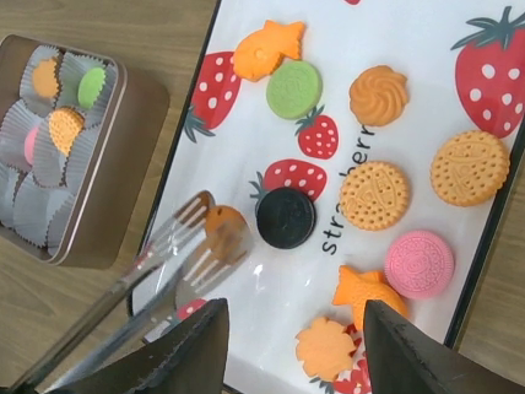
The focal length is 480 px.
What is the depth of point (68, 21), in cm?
50.6
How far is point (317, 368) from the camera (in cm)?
32.7
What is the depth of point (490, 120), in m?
0.300
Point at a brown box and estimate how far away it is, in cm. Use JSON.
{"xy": [137, 107], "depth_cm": 40.2}
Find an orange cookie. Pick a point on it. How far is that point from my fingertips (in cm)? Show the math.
Where the fingertips would meet: at (291, 312), depth ≈ 14.9 cm
Orange cookie: at (470, 168), depth ≈ 28.8 cm
Forward = object depth − fingertip depth = 28.8 − 14.9 = 13.9 cm
Right of the fingertips ≈ 10.7 cm
Down from the fingertips ≈ -7.0 cm
Straight-line distance = √(forward² + right² + down²) = √(13.9² + 10.7² + (-7.0)²) = 18.9 cm
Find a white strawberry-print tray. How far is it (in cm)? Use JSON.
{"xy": [474, 28], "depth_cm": 30.9}
